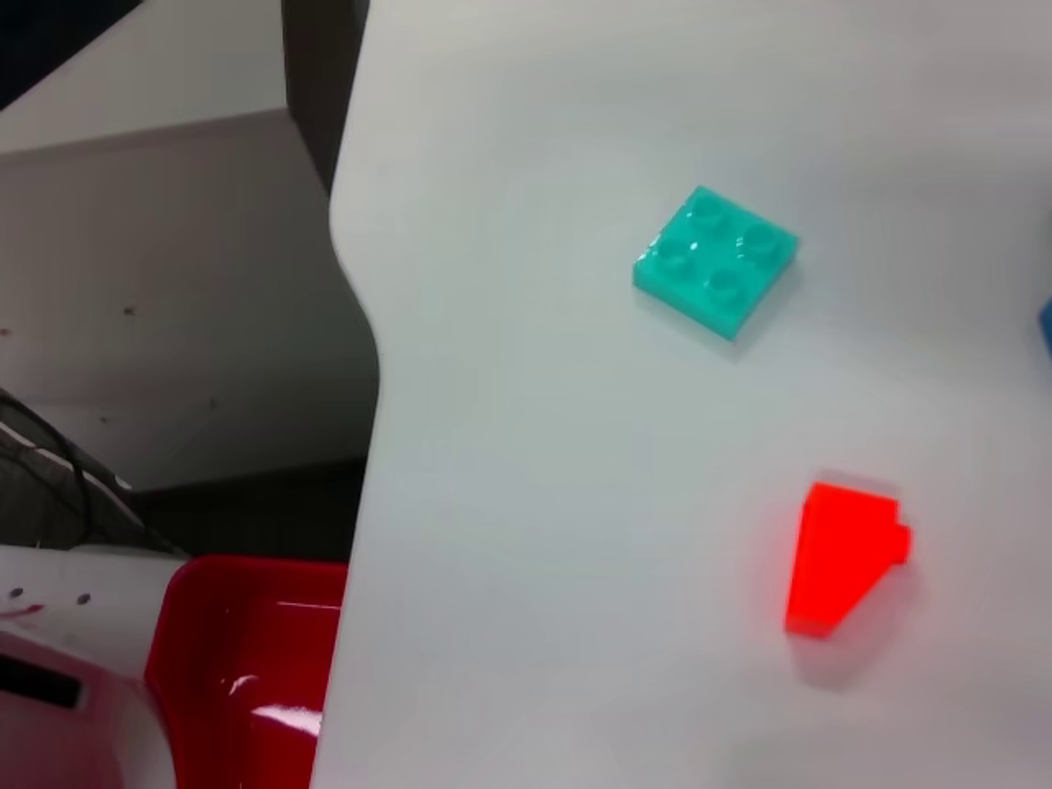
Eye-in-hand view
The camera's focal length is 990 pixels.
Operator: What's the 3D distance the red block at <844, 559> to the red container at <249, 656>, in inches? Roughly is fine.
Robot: About 23 in apart.
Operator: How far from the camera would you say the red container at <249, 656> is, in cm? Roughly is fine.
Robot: I'd say 72 cm.
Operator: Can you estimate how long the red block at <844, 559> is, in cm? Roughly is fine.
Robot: My estimate is 3 cm.
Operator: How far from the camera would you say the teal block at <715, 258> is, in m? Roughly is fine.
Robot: 0.26 m or so.
